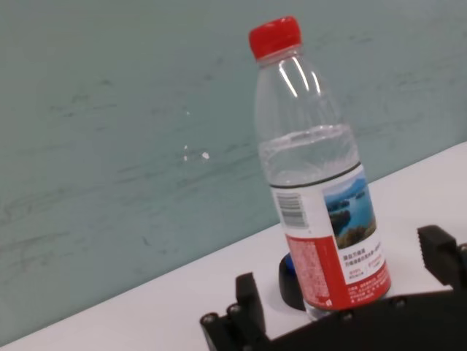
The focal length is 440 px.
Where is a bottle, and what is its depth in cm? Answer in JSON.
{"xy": [307, 146], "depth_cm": 27.4}
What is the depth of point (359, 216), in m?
0.283
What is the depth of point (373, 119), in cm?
66.3
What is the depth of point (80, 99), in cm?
49.8
